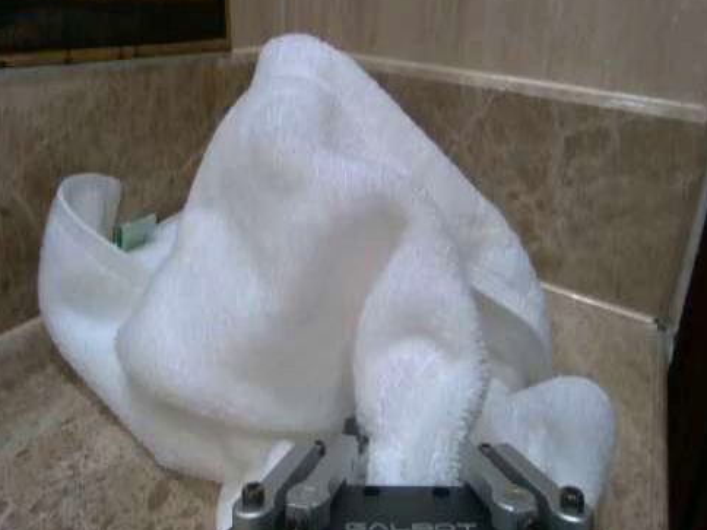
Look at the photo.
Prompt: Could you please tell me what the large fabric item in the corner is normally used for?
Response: Drying hands or the body

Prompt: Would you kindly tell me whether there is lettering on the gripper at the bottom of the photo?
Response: Yes, there is.

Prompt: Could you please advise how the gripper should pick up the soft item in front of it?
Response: Please pinch a raised fold between the jaws and lift slowly so the fabric doesn't slip or snag.

Prompt: Report the point-to-point distance between pixel (640, 8) and the towel at pixel (336, 270). Answer in millimetres. Tell me briefly.
Response: Close to 276 mm.

